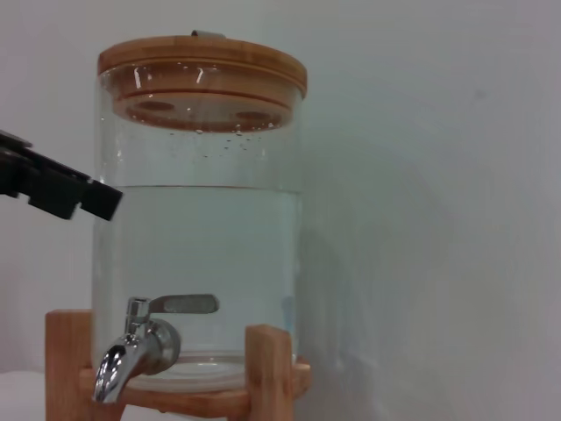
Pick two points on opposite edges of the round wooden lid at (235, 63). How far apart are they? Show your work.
Actual size: about 13.2 cm
Edges: (107, 49), (306, 72)
Size in pixels = sqrt((306 - 107)^2 + (72 - 49)^2) = 200 px
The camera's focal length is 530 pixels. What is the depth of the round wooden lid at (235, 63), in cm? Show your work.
Distance = focal length * actual size / size in pixels = 530 * 13.2 / 200 = 35.0 cm
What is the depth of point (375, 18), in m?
0.46
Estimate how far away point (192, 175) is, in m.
0.34
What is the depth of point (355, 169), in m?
0.47
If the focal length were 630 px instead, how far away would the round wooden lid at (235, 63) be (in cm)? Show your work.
Distance = focal length * actual size / size in pixels = 630 * 13.2 / 200 = 41.6 cm
